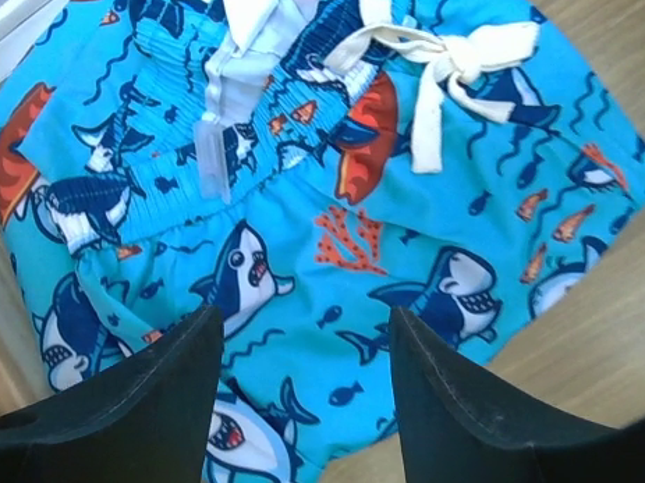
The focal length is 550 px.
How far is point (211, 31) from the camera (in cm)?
26.6
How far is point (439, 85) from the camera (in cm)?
25.3
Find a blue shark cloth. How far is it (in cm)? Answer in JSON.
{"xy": [329, 235], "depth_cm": 26.2}
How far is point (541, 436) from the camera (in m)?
0.065
